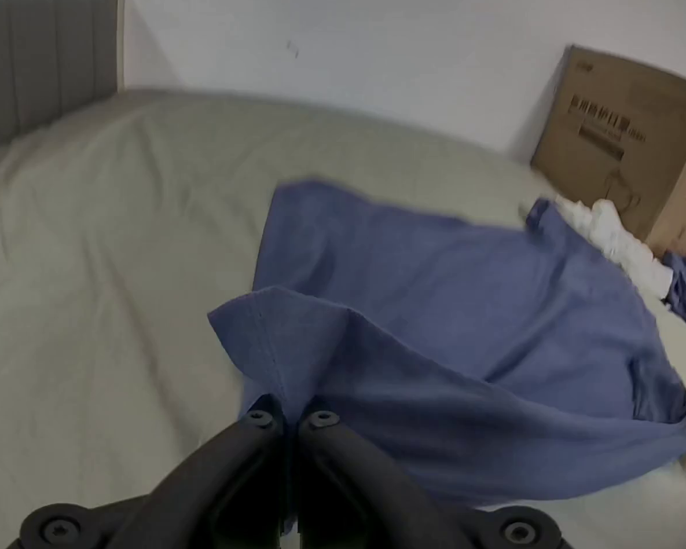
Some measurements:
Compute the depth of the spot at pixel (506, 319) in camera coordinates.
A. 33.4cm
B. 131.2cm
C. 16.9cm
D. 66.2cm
A
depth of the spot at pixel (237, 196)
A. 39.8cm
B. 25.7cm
A
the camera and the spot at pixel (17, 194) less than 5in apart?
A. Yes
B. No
B
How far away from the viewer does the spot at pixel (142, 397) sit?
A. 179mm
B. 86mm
A
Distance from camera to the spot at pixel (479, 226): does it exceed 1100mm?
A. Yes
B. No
B
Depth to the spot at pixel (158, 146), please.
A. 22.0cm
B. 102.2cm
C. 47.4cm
C
